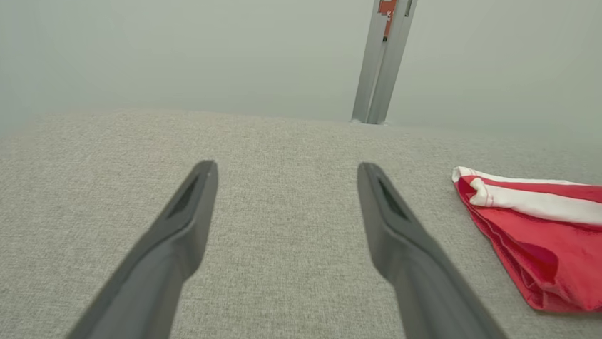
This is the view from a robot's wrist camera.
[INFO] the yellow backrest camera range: not visible
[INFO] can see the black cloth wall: false
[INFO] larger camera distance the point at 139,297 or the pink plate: not found
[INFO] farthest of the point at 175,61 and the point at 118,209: the point at 175,61
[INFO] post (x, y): 380,73
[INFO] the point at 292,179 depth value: 33.1 centimetres
